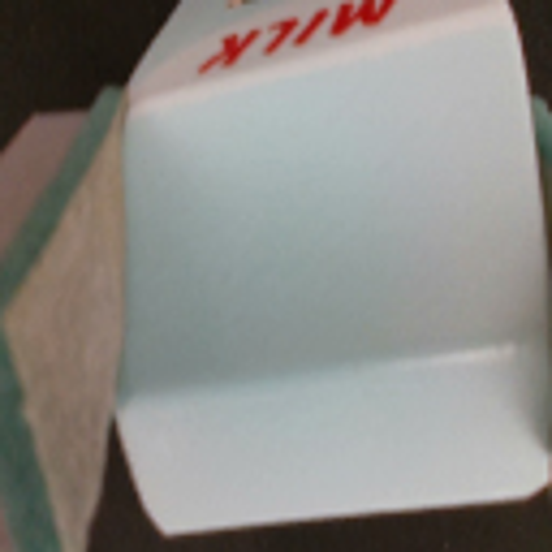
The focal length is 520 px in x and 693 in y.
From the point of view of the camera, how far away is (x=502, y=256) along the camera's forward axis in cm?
7.3

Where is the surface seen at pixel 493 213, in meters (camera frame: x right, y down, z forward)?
(0.030, -0.007, 0.073)

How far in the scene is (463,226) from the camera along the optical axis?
73 mm

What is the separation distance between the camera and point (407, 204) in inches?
2.89

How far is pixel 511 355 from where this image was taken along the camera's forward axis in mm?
72

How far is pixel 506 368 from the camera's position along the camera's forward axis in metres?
0.073

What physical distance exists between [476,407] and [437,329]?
11 mm

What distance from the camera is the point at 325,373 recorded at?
0.239ft

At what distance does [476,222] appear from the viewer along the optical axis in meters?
0.073

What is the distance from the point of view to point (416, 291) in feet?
0.240

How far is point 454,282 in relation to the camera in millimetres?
74

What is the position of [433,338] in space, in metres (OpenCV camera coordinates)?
(0.022, 0.006, 0.072)

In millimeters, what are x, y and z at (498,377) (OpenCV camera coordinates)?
(31, 10, 73)
